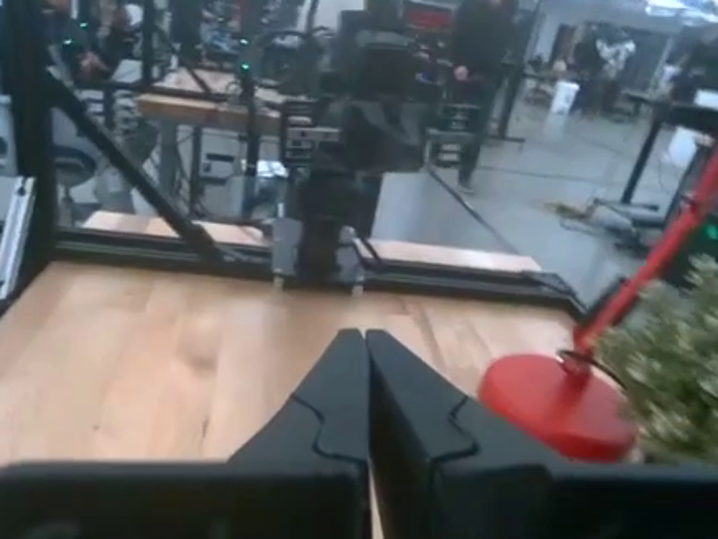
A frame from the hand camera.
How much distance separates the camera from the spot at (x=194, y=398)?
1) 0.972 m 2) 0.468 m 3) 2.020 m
2) 0.468 m
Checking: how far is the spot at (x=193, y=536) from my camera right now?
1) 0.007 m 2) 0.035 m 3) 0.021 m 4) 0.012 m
2) 0.035 m
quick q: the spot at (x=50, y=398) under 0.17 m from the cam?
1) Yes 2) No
2) No
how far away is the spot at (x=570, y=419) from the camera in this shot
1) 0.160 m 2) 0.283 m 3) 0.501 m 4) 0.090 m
3) 0.501 m
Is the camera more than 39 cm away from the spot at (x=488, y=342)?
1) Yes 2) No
1) Yes
